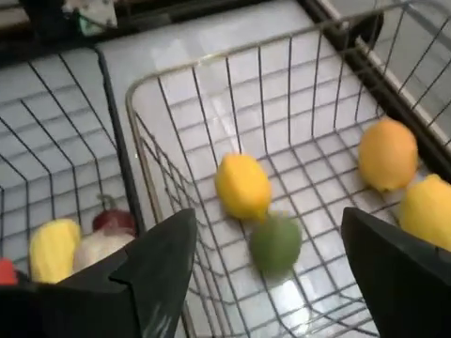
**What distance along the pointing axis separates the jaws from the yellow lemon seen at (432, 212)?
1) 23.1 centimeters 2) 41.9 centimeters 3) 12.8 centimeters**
3) 12.8 centimeters

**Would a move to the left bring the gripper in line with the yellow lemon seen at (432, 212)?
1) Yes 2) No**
2) No

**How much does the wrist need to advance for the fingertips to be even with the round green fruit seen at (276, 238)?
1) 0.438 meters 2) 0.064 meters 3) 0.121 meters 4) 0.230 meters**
3) 0.121 meters

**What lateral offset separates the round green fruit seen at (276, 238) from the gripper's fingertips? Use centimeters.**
Right by 2.0 centimeters

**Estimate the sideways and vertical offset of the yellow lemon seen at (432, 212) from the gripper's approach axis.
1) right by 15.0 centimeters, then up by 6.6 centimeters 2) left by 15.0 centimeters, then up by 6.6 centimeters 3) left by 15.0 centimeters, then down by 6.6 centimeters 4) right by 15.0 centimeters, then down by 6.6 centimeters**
4) right by 15.0 centimeters, then down by 6.6 centimeters

